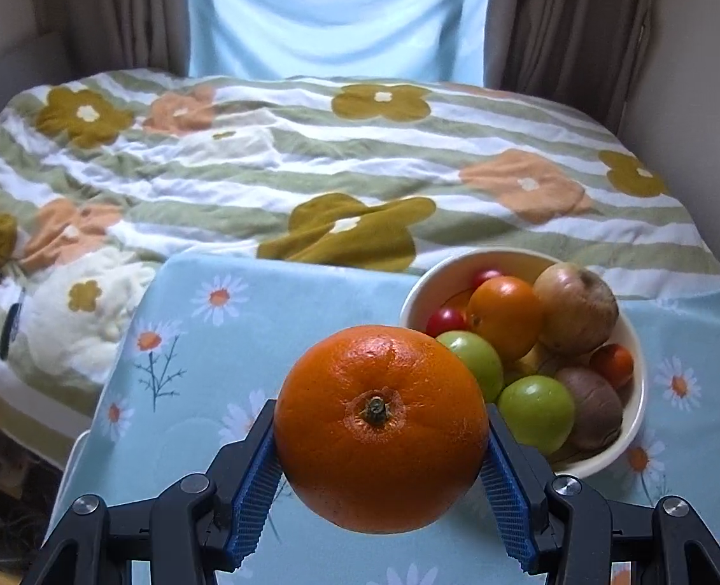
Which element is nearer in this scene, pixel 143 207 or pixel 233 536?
pixel 233 536

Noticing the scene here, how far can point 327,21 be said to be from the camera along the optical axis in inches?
46.28

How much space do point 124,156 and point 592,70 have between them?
1.526 m

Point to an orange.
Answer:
(381, 429)

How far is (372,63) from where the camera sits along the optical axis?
4.236 ft

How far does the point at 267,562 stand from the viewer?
0.640 ft

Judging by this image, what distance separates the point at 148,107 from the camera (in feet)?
3.213

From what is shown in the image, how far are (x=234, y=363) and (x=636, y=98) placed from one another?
1490 mm

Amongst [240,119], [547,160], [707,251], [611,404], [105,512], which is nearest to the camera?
[105,512]

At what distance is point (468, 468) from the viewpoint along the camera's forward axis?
84 millimetres

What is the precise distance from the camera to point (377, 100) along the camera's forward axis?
37.69 inches

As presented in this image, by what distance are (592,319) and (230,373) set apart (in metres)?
0.266

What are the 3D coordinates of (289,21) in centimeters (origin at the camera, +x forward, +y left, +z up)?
(116.9, 27.1, 98.9)

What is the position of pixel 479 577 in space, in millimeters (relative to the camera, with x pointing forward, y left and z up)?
(187, -71, -175)

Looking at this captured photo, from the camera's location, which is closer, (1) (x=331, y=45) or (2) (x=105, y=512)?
(2) (x=105, y=512)

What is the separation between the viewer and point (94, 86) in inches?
35.82

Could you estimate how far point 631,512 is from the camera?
0.060m

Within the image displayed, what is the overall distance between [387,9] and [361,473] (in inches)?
59.00
